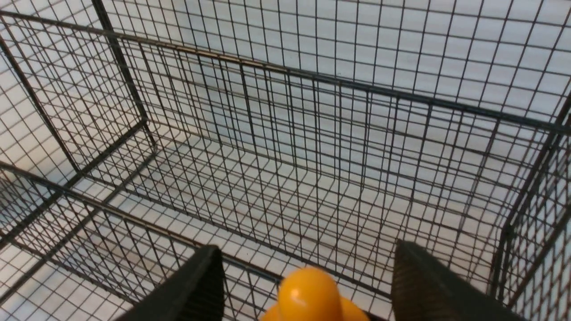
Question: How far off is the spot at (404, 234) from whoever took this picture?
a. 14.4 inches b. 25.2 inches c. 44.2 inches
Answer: a

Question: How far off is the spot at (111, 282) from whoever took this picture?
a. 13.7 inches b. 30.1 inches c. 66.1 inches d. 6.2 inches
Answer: a

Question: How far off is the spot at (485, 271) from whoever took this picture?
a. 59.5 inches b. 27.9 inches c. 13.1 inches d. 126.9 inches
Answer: c

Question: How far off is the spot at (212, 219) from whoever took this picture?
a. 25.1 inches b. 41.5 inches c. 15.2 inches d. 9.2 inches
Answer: c

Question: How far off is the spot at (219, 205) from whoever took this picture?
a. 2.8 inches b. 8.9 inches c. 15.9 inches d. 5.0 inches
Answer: c

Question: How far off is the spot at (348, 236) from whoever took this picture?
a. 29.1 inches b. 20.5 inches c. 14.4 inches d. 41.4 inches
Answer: c

